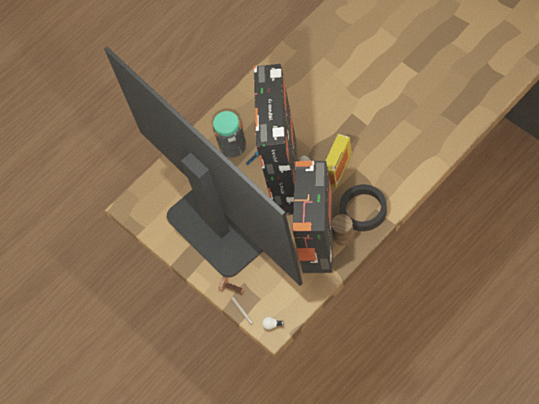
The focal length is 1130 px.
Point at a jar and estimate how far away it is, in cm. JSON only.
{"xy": [229, 134], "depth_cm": 240.6}
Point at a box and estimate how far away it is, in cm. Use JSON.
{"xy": [275, 135], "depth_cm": 215.6}
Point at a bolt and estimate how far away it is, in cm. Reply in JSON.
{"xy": [229, 285], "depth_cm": 233.2}
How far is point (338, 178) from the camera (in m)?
2.418
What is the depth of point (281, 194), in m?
2.326
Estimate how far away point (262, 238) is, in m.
2.211
